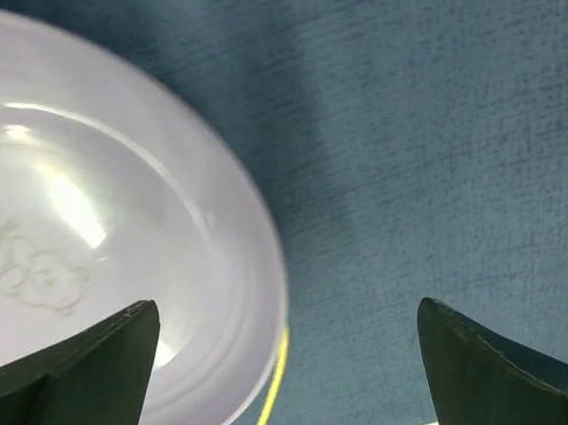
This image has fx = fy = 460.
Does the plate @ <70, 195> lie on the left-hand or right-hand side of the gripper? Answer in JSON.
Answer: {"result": "left"}
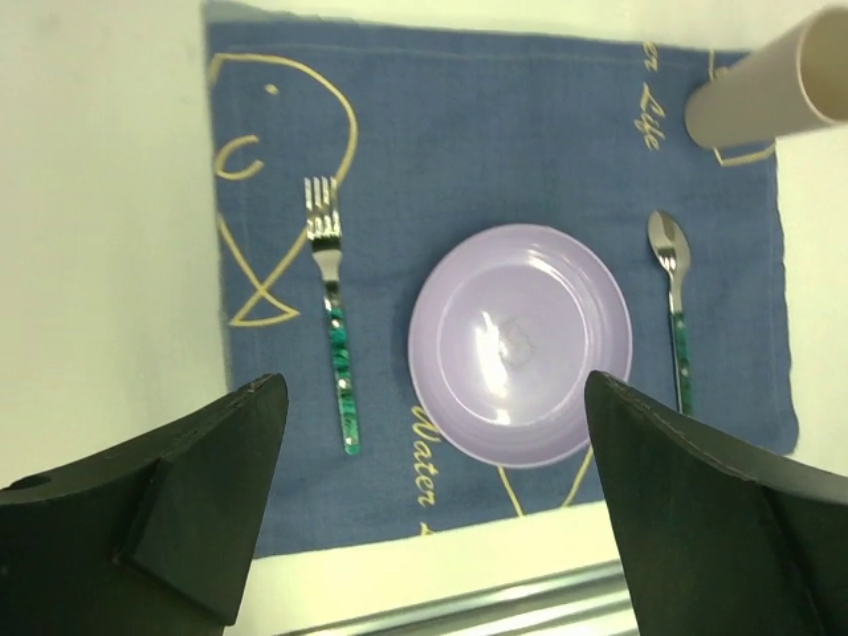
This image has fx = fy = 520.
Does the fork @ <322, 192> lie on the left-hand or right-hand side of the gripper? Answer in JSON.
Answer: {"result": "left"}
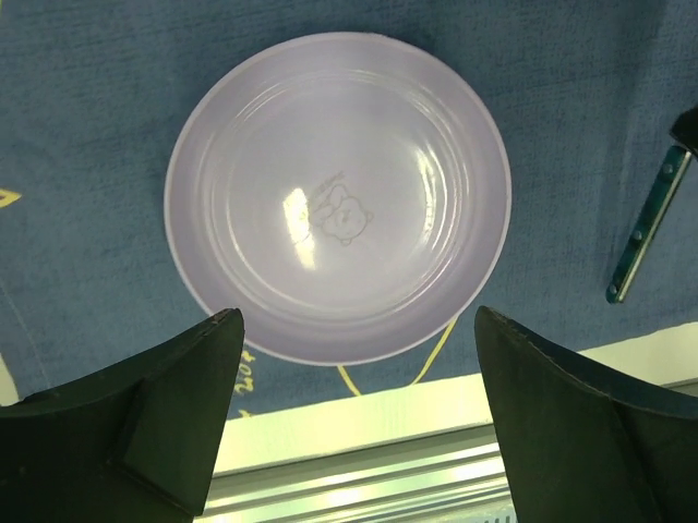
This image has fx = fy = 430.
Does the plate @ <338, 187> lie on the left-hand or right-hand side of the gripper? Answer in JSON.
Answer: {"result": "left"}
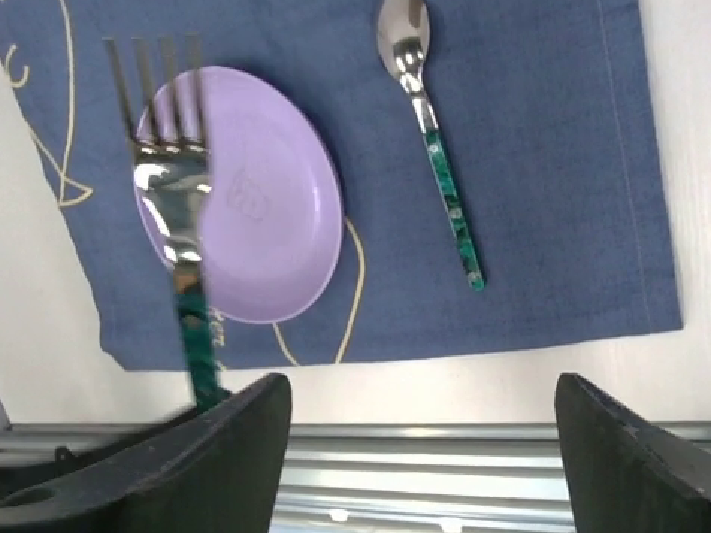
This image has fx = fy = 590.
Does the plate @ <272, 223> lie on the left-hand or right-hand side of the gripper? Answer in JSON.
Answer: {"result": "left"}
